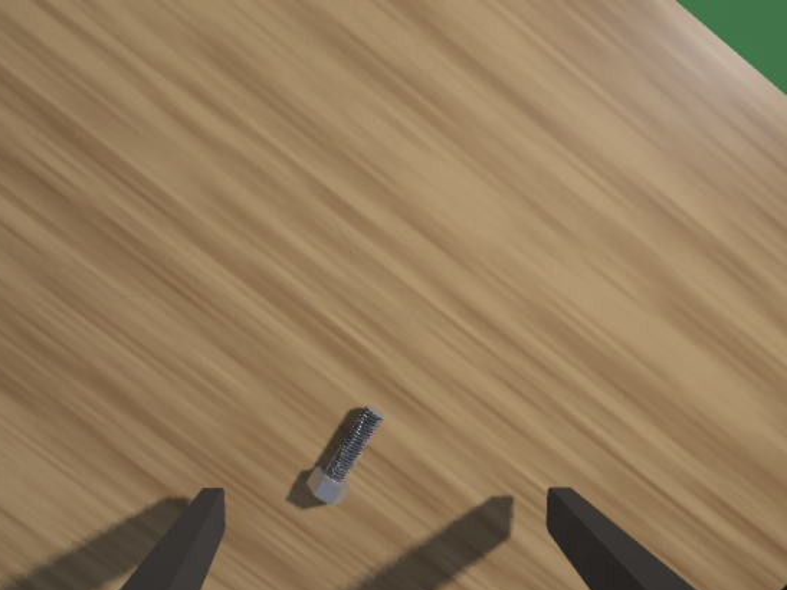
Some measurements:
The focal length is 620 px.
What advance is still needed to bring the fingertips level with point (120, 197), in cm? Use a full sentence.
The forward offset of point (120, 197) from the gripper's fingertips along the tool axis is 1.2 cm.
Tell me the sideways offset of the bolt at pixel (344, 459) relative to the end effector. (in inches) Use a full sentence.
Taken left-right from the claw, the bolt at pixel (344, 459) is located 0.4 in left.
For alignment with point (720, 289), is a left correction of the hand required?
no
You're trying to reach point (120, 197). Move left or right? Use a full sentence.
The side of the gripper that point (120, 197) is on is the left.
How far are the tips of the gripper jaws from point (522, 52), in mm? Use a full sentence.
The straight-line distance between the gripper tips and point (522, 52) is 114 mm.
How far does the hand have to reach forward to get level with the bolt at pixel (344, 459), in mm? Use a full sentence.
The approach depth from the fingertips to the bolt at pixel (344, 459) is about 5 mm.
